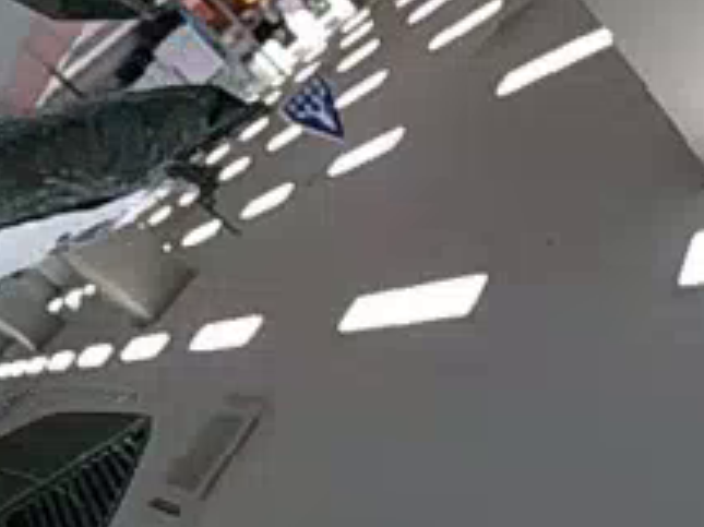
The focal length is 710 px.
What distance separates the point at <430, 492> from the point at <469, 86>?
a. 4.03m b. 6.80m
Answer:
a.
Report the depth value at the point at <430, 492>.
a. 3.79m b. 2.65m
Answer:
b.
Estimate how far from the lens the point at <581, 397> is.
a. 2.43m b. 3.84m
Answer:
a.
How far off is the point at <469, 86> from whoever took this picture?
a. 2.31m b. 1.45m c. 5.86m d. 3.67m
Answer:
c.
